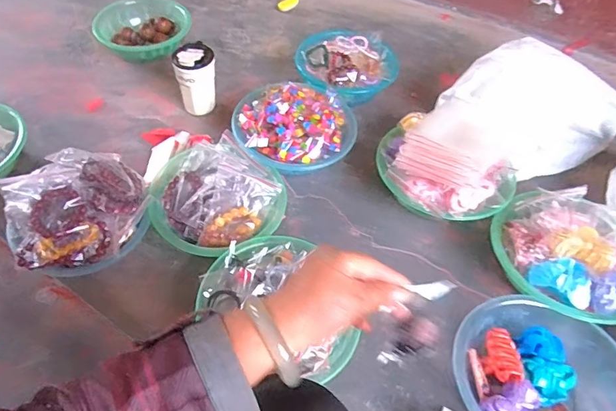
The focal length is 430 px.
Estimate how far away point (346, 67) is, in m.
0.947
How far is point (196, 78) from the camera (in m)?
0.896
